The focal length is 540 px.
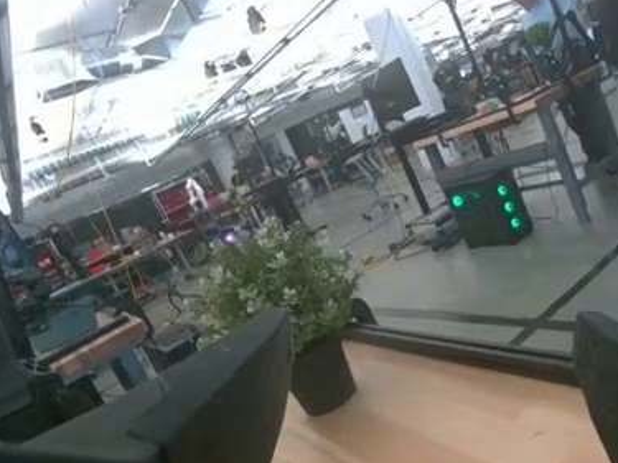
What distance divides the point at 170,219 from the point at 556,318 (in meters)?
2.952

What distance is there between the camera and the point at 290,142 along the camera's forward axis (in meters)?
4.262

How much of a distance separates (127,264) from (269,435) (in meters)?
4.249

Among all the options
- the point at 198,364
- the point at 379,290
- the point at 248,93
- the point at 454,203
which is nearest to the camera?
the point at 198,364

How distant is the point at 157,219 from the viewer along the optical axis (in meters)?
4.205

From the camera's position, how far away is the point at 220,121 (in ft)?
13.956

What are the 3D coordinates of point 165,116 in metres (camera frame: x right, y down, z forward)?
(-1.045, -0.857, 4.222)

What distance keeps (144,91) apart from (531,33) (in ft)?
9.061

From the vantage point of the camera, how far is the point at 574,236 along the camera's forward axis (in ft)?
9.787

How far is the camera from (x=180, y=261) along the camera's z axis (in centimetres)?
421.1

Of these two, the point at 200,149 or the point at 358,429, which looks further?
the point at 200,149

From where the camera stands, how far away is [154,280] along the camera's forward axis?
4.171m

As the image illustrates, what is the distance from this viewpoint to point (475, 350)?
0.519 meters

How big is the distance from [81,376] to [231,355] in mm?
1917

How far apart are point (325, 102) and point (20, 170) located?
2202 mm

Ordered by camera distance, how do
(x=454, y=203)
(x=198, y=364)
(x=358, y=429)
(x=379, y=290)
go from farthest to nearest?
(x=379, y=290) > (x=454, y=203) > (x=358, y=429) > (x=198, y=364)

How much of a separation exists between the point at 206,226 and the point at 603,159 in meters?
2.890

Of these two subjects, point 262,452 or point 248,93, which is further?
point 248,93

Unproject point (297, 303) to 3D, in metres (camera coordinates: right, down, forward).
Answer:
(-0.010, 0.071, 0.527)

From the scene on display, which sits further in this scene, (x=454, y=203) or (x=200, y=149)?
(x=200, y=149)

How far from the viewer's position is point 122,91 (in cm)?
416.9

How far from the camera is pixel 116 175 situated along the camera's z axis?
4.184 m

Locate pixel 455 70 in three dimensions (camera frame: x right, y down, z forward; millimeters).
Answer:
(953, -1048, 3400)
